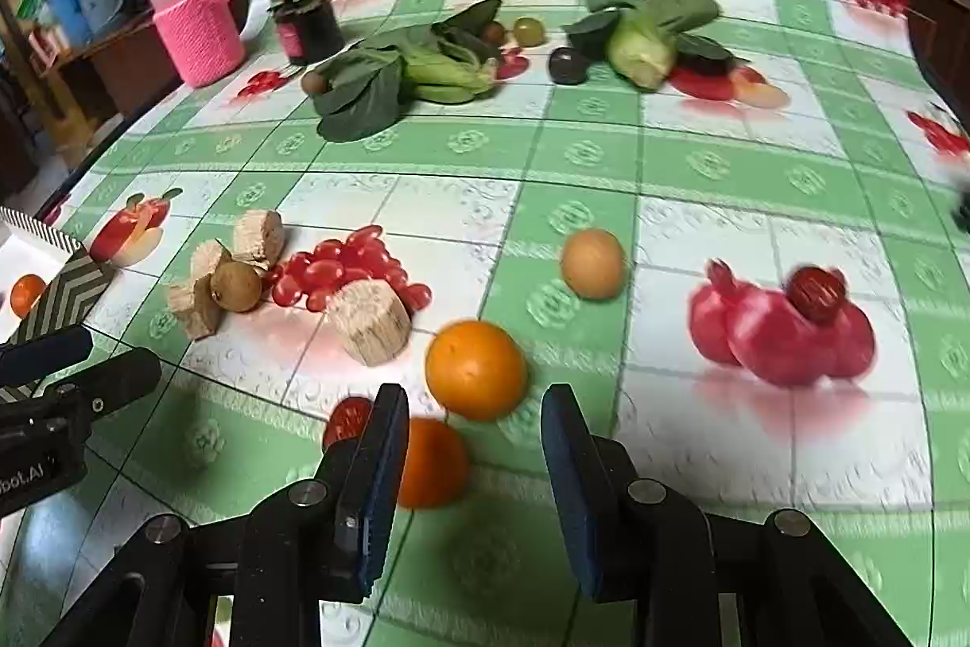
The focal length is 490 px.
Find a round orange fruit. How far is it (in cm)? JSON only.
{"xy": [478, 376], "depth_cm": 15.0}
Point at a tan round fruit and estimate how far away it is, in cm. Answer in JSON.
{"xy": [592, 261], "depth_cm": 17.8}
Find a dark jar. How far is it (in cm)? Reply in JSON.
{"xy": [305, 24], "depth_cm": 38.4}
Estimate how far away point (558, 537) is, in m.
0.136
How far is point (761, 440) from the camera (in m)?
0.142
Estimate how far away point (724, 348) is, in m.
0.168
